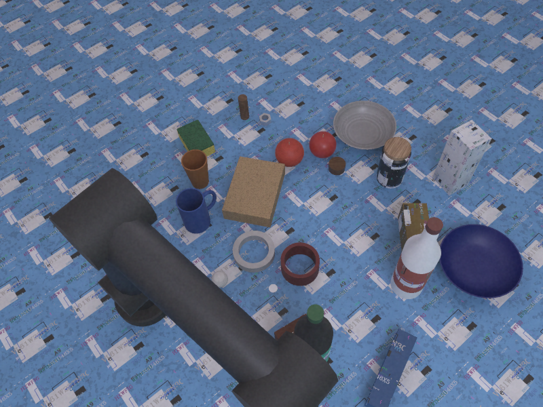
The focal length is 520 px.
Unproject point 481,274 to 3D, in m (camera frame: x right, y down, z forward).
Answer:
(0.506, 0.171, 1.244)

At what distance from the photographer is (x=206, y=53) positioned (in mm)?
1684

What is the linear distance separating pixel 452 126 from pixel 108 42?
113.9 cm

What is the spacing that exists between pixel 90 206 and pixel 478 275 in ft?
3.054

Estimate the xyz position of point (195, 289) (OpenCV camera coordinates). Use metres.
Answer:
(-0.105, 0.120, 0.719)

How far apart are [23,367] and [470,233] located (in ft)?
3.631

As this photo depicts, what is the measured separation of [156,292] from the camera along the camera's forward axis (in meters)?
0.720

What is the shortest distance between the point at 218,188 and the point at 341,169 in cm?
34.0

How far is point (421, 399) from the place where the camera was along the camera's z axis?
1107mm

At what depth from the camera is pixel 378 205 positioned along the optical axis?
1361 mm

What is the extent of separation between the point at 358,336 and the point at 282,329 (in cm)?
19.0

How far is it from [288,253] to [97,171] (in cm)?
60.5

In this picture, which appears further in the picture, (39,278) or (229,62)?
(229,62)

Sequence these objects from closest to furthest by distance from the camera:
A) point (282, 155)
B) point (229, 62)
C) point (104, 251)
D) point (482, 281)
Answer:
point (104, 251), point (482, 281), point (282, 155), point (229, 62)

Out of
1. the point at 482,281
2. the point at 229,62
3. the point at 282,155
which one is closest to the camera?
the point at 482,281

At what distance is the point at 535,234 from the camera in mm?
1298

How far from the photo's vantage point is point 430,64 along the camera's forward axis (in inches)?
63.65

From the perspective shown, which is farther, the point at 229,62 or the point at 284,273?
the point at 229,62

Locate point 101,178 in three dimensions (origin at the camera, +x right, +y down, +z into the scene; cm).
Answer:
(-24.7, -3.6, 75.1)

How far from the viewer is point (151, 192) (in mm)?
1412

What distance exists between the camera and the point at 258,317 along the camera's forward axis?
1217mm

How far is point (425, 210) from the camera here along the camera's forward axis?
126.3cm
